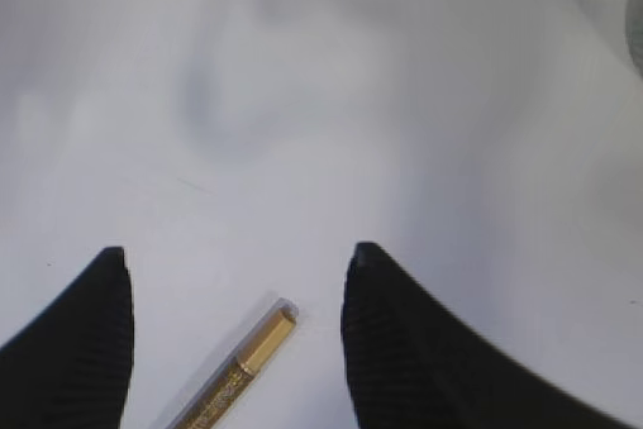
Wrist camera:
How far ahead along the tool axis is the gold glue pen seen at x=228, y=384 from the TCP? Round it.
Close to 13 cm.

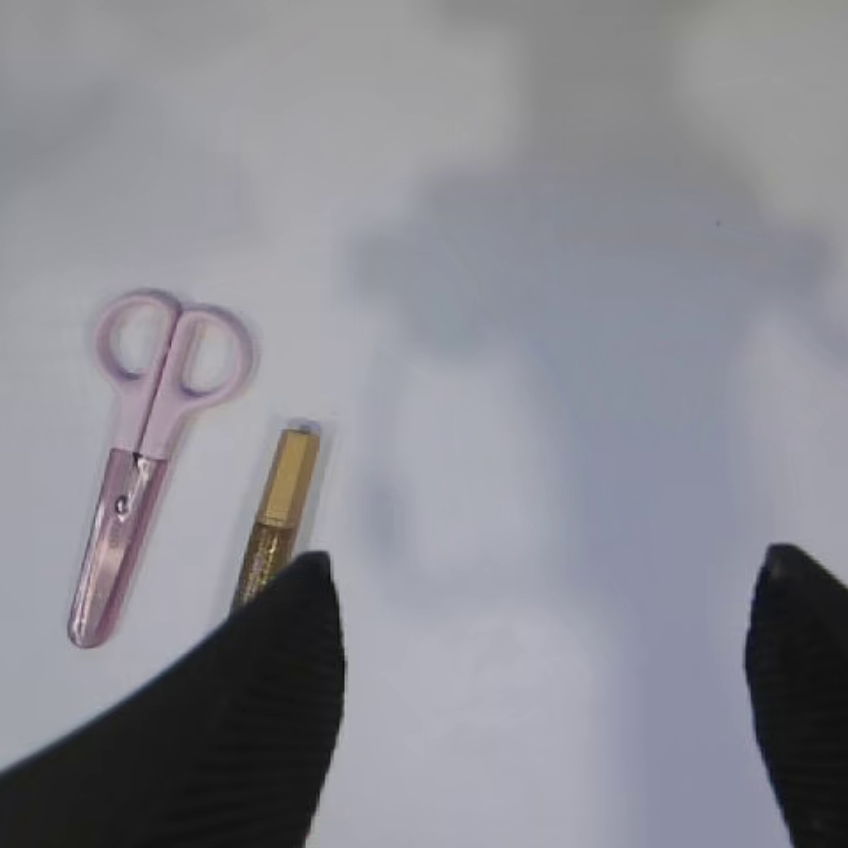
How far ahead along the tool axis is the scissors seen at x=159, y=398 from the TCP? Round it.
Close to 18 cm.

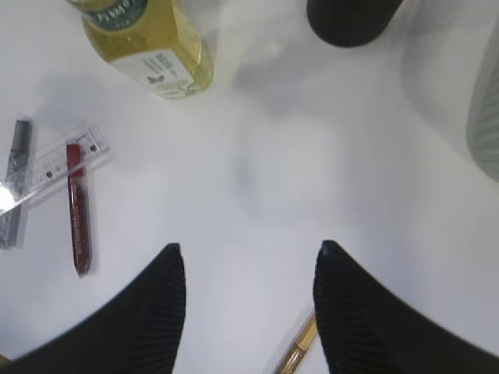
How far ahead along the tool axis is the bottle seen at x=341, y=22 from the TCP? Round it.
Close to 23 cm.

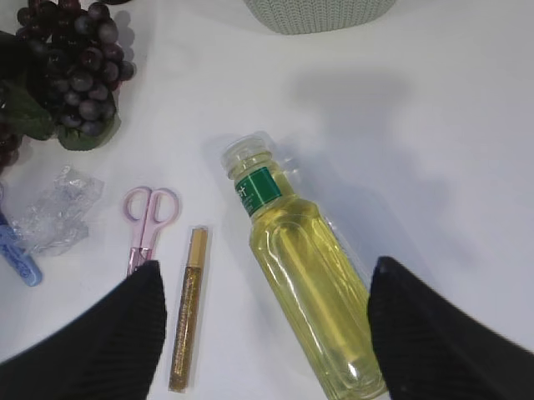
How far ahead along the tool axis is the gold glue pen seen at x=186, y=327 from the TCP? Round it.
Close to 16 cm.

